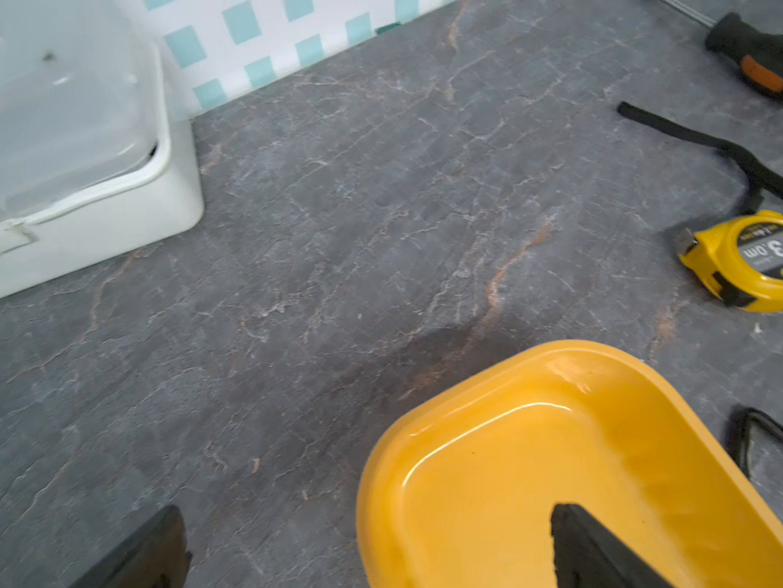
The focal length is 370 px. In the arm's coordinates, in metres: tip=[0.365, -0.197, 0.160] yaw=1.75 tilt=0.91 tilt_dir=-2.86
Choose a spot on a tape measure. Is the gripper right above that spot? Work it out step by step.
Tape measure: at (760, 260)
Where the gripper would land: (392, 515)
Offset right in the picture ≈ 0.231 m
Offset up in the picture ≈ 0.131 m
Picture right, in the arm's axes = (cos(yaw), sin(yaw)) = (cos(1.75), sin(1.75)) = (-0.178, 0.984)
Picture up, in the arm's axes = (-sin(yaw), cos(yaw)) = (-0.984, -0.178)
Move = offset right × picture right + offset up × picture up = 0.231 × (-0.178, 0.984) + 0.131 × (-0.984, -0.178) = (-0.170, 0.204) m
New position = tip + move = (0.365, -0.197) + (-0.170, 0.204) = (0.195, 0.007) m
Distance to move = √((-0.170)² + 0.204²) = 0.266 m
Lined up (within 0.02 m)? 0.266 ≥ 0.02, so no
